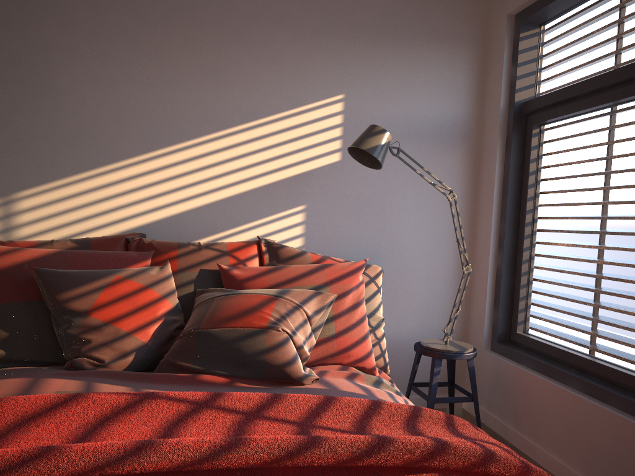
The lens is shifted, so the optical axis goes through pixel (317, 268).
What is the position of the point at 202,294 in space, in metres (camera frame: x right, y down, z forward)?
(-0.53, 0.12, 2.55)

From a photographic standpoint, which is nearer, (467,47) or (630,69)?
(630,69)

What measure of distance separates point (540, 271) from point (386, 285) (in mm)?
864

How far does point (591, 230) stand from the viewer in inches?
104

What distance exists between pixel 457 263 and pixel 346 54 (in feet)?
4.61

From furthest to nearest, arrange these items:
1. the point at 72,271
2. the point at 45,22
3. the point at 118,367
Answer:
the point at 45,22
the point at 72,271
the point at 118,367

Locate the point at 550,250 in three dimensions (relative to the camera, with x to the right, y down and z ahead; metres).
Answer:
(1.25, -0.10, 2.94)

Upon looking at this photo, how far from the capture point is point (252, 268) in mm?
2665

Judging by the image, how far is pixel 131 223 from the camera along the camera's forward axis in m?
2.98

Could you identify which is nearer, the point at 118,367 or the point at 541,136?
the point at 118,367

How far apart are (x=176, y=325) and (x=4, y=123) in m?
1.48

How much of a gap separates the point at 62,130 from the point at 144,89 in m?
0.48

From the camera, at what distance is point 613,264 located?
249 centimetres

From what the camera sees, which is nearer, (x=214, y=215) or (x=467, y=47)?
(x=214, y=215)

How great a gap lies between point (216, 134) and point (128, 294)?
1.14 m

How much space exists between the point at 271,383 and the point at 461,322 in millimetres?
1739

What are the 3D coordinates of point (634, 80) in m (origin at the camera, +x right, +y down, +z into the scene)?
(1.37, -0.81, 2.37)

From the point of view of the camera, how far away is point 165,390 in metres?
1.87

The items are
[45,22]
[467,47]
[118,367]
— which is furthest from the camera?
[467,47]

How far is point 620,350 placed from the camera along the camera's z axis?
2.43 m

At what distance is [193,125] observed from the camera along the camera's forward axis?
9.84 feet

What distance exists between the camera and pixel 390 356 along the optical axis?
3356 mm

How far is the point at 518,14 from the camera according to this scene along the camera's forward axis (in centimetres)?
308
